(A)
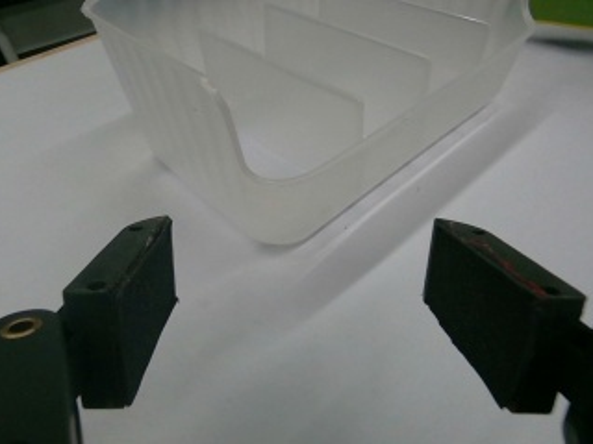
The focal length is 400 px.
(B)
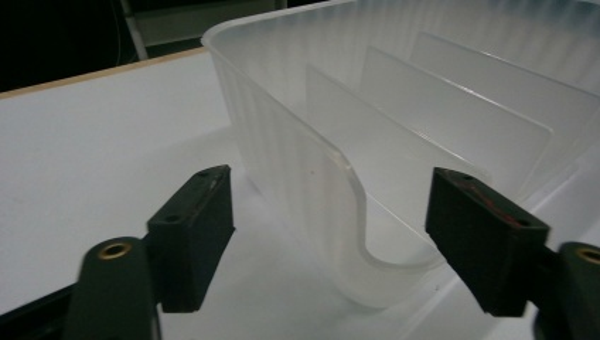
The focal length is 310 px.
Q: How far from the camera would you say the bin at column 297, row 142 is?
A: 0.111 m
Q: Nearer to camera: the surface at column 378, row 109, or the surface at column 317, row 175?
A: The surface at column 317, row 175
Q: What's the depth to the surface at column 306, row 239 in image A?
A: 0.205 m
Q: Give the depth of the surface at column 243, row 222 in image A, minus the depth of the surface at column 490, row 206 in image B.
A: 0.120 m
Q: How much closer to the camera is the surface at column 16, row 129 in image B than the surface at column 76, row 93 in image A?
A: 0.067 m
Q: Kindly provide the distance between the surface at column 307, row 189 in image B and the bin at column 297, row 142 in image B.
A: 0.020 m
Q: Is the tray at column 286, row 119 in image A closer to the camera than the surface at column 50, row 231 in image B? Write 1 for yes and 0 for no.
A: 0
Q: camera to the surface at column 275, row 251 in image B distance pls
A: 0.165 m
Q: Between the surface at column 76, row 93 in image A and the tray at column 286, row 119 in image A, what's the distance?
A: 0.193 m
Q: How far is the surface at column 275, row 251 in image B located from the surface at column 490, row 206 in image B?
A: 0.114 m
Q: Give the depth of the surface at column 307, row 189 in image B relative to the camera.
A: 0.121 m
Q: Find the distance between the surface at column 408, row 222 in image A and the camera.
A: 0.215 m
